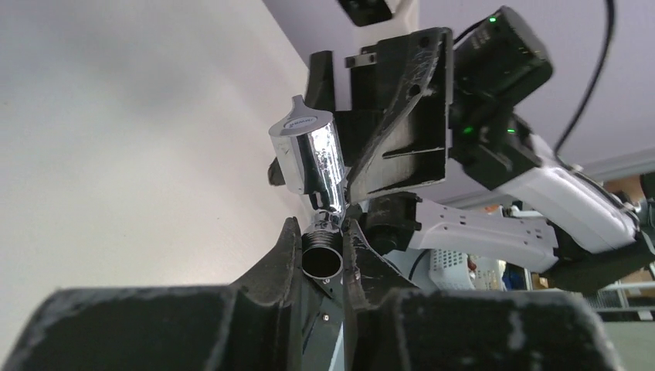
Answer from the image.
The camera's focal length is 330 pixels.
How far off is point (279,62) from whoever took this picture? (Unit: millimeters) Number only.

578

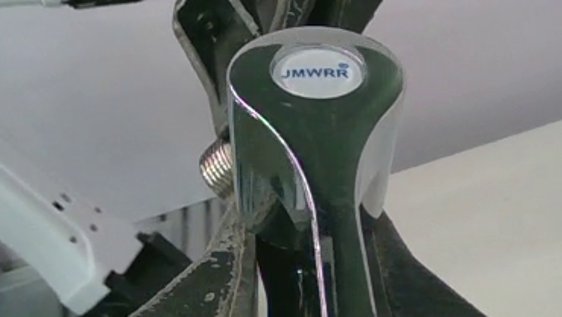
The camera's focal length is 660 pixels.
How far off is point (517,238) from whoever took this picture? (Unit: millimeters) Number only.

622

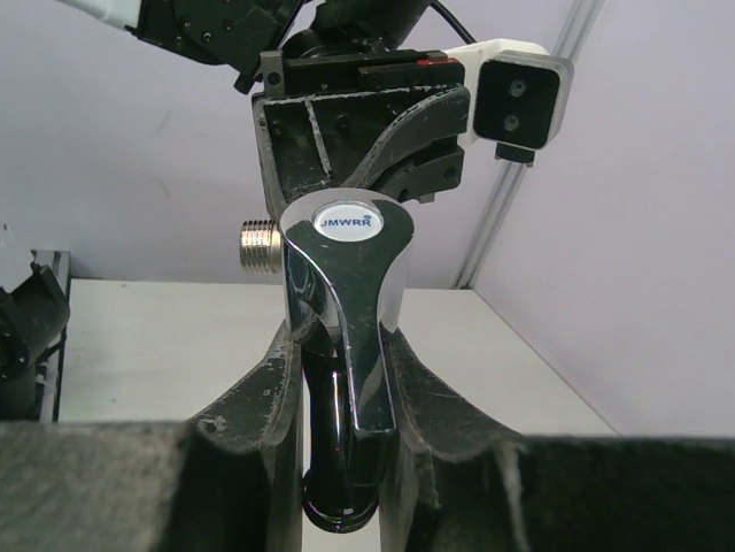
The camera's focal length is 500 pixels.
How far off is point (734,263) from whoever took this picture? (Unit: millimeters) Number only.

630

